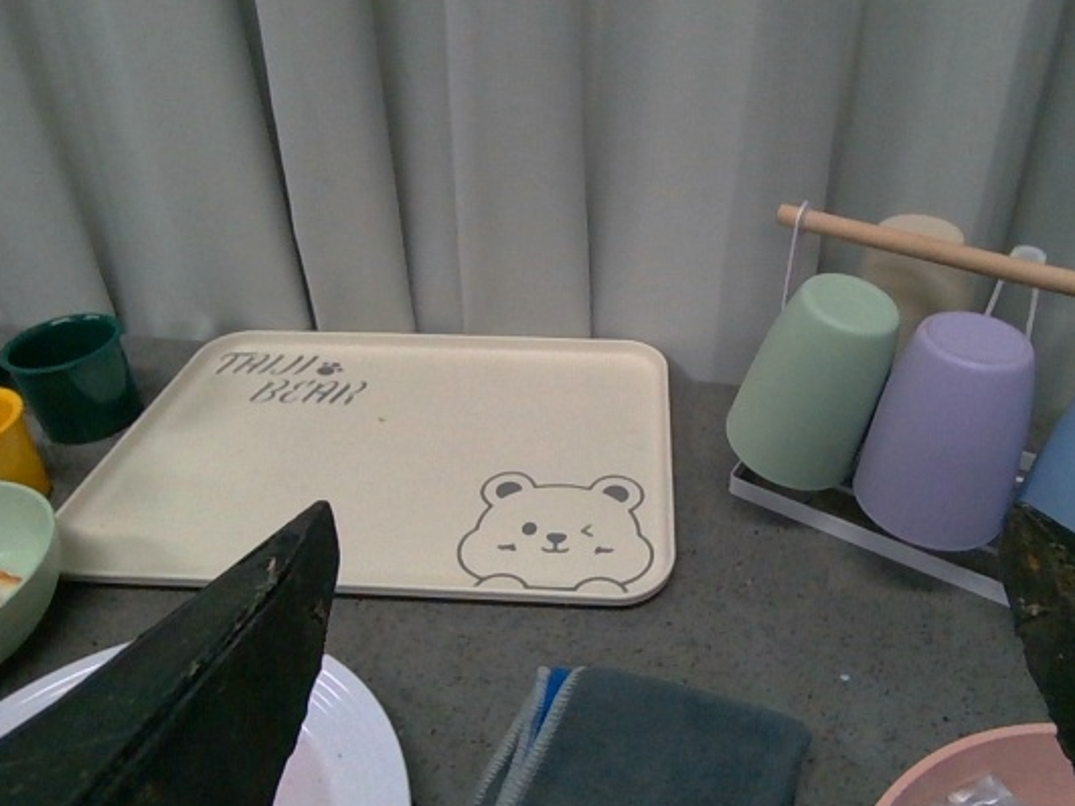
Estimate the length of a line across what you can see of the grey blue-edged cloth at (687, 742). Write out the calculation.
Physical size ≈ 13.7 cm
Opposite edges: (503, 742), (808, 742)
Apparent size = 808 - 503 = 305 px
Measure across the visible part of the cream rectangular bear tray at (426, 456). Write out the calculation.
Physical size ≈ 38.2 cm
Opposite edges: (108, 455), (672, 475)
Apparent size = √((672 - 108)² + (475 - 455)²) = 564 px
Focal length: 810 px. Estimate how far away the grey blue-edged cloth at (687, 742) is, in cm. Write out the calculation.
Distance = focal length · physical size / apparent size = 810 · 13.7 / 305 = 36.4 cm
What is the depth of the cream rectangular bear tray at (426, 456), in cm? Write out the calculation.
Distance = focal length · physical size / apparent size = 810 · 38.2 / 564 = 54.9 cm
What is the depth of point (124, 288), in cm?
69.7
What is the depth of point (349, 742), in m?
0.35
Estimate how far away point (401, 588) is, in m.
0.44
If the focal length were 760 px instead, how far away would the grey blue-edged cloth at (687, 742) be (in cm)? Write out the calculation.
Distance = focal length · physical size / apparent size = 760 · 13.7 / 305 = 34.1 cm
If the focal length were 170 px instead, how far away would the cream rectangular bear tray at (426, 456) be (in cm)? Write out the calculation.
Distance = focal length · physical size / apparent size = 170 · 38.2 / 564 = 11.5 cm
